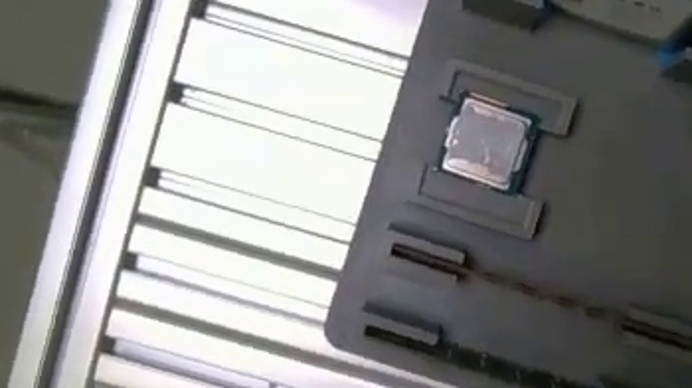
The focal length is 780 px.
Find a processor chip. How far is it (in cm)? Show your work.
Position in the image: (491, 135)
Edges: (450, 130), (527, 156)
Size in pixels = √((527 − 450)² + (156 − 130)²) = 81 px
Physical size ≈ 3.5 cm
Depth = focal length × physical size ÷ size in pixels = 780 × 3.5 ÷ 81 = 33.7 cm
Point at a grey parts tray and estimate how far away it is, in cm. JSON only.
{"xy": [584, 274], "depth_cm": 34.7}
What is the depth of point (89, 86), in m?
0.347
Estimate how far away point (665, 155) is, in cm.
34.6
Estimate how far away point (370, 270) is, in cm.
34.5
